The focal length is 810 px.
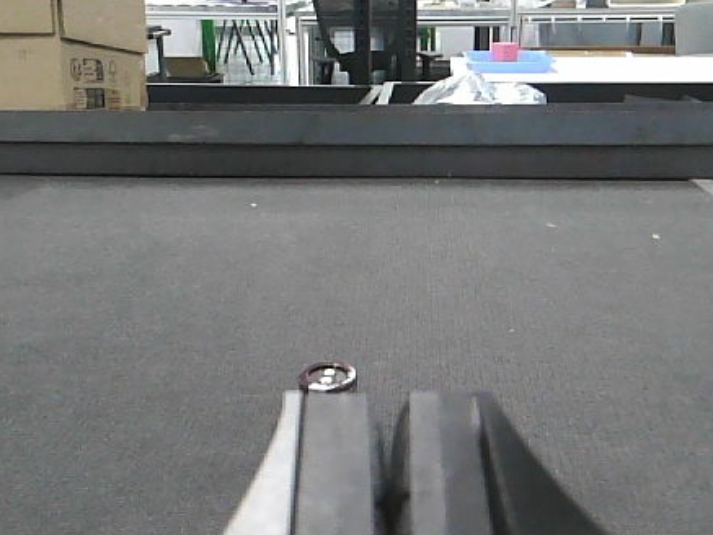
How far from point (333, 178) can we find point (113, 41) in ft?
1.16

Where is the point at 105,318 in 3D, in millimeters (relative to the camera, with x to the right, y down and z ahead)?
(-174, 35, 569)

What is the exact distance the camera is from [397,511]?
0.298 feet

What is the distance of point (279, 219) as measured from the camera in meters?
0.78

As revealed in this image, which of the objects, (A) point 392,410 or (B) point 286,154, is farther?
(B) point 286,154

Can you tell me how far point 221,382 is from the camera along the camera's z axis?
1.570 ft

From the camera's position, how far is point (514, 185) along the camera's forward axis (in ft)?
2.85

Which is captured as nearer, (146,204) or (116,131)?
(146,204)

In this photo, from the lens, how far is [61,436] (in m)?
0.43

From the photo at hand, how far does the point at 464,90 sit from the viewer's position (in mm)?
1513

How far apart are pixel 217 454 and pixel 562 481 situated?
17.0 cm

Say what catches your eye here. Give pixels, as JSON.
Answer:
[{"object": "small metal ring", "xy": [330, 377]}]

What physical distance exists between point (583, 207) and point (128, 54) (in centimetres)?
63.6

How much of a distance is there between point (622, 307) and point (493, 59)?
1.58 m

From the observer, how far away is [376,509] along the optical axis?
0.297 feet

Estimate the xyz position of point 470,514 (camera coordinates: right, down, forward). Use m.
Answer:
(0.013, 0.027, 0.090)

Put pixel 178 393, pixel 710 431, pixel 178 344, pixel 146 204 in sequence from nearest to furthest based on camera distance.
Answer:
pixel 710 431 < pixel 178 393 < pixel 178 344 < pixel 146 204

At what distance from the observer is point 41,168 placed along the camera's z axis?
37.05 inches
